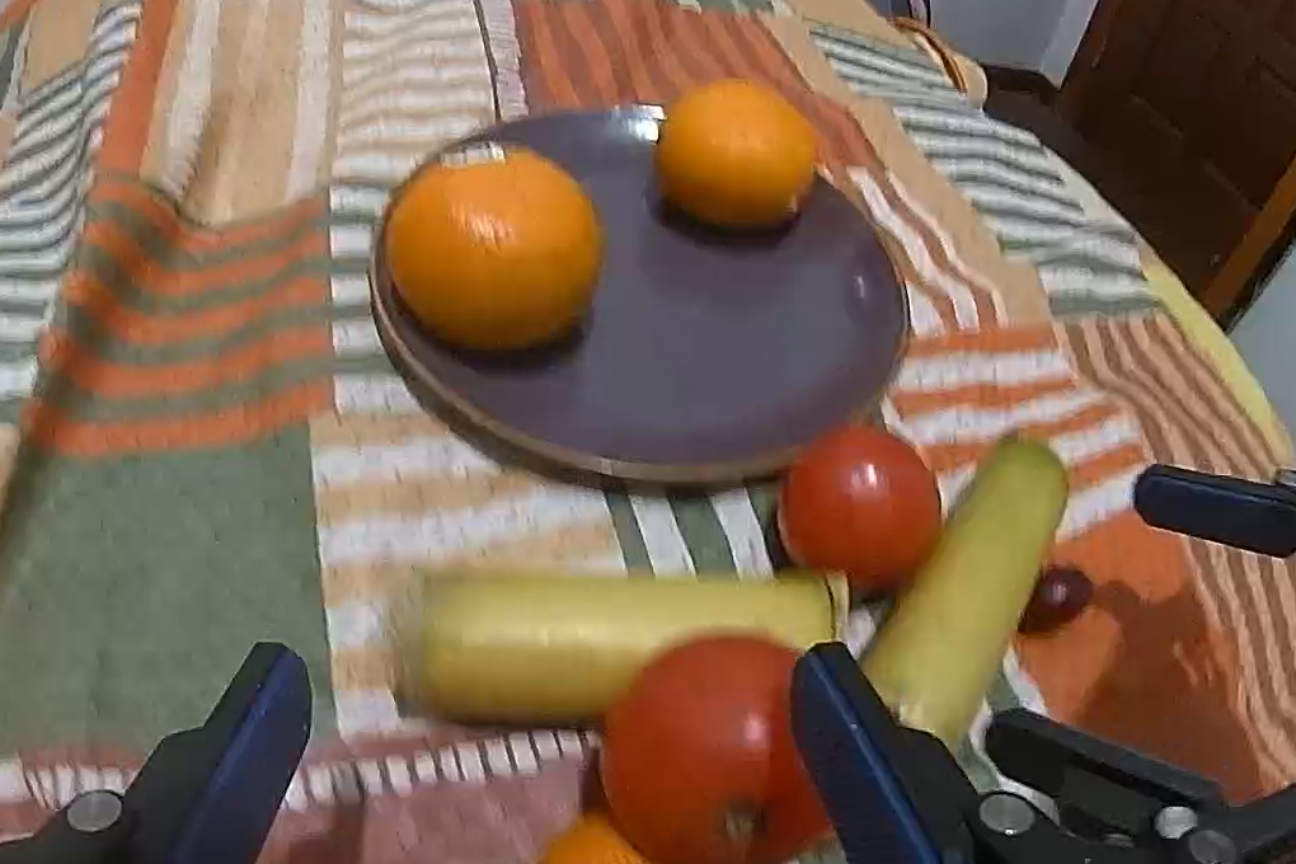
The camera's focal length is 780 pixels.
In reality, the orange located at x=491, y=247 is 0.066 m wide.
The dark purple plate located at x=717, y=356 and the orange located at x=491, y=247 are 0.088 m apart.
